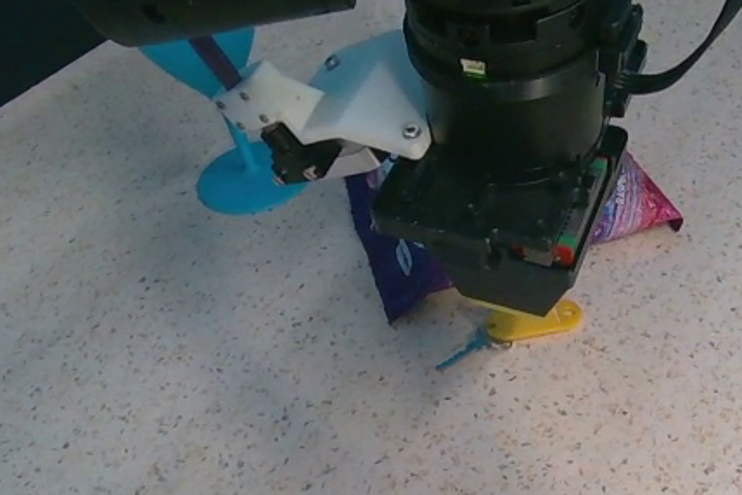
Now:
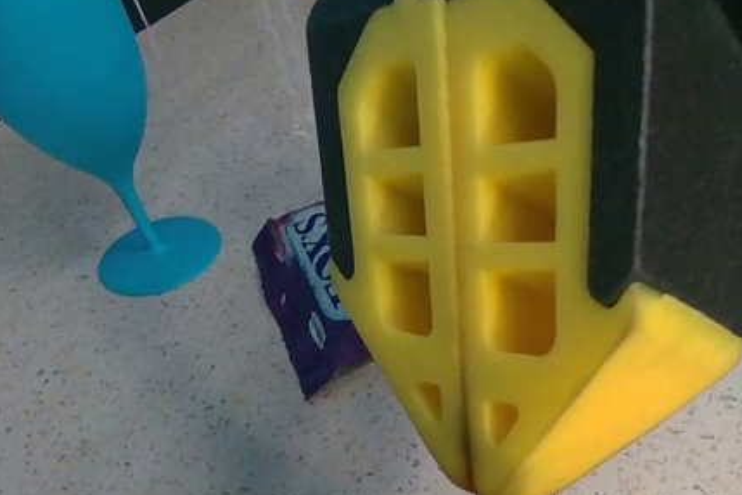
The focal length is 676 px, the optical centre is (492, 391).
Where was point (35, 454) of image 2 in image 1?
[136, 354]
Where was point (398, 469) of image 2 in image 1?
[475, 397]
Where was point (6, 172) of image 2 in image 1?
[114, 89]
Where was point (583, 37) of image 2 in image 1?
moved
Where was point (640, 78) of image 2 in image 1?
moved
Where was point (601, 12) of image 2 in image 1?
moved
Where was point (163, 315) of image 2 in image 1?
[256, 234]
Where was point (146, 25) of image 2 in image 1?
out of view
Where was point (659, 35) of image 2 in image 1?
moved
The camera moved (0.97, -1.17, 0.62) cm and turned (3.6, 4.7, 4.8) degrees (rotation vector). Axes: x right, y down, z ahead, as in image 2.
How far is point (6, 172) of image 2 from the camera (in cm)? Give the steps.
Match in image 1: (114, 89)
Lens distortion: too large to triangulate
Depth ≈ 49.3 cm
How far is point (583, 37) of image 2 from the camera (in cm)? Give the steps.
Match in image 1: it moved, so can't triangulate
Depth ≈ 6.6 cm
